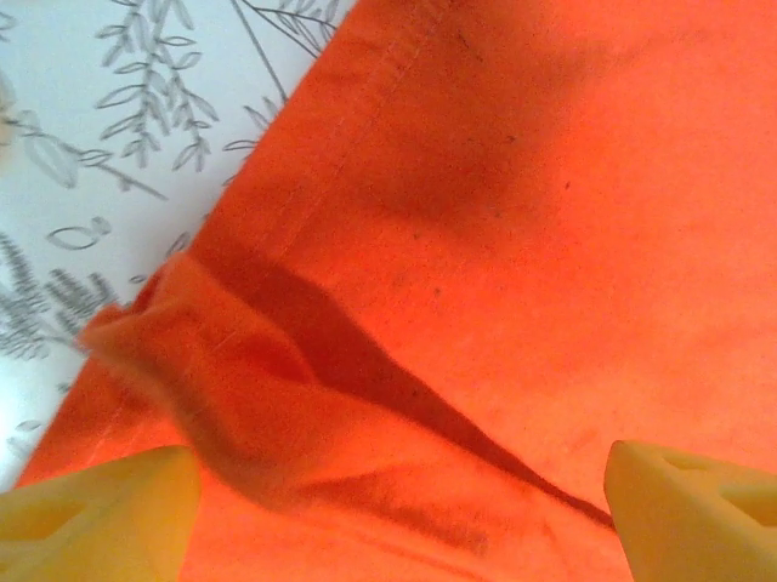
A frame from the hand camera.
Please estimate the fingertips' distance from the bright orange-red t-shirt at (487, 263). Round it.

7 cm

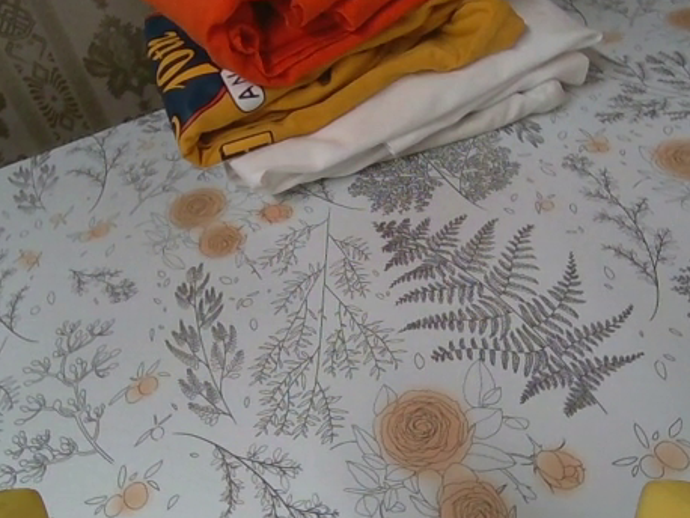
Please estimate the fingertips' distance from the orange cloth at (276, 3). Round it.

32 cm

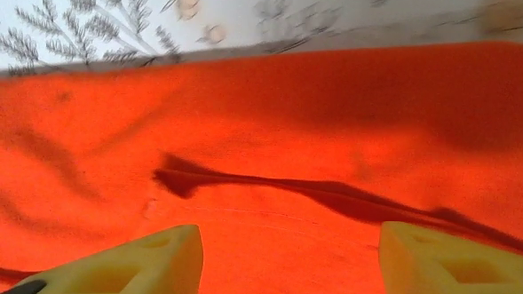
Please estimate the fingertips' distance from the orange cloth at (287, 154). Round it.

5 cm

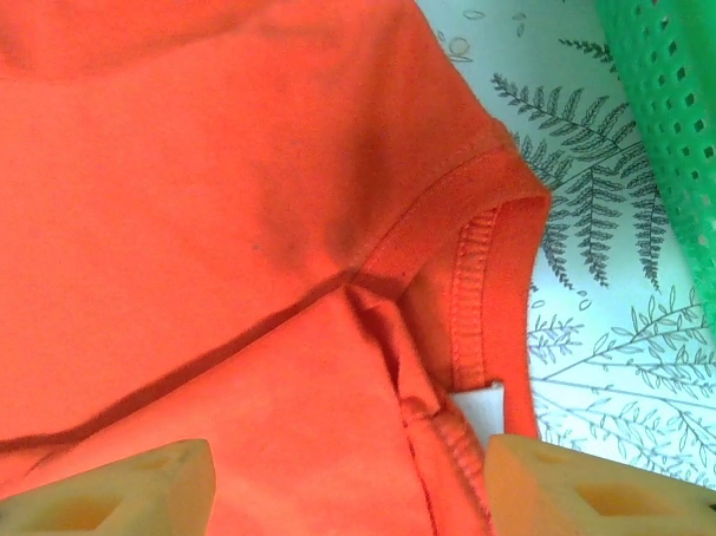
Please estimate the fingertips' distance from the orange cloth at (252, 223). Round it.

12 cm

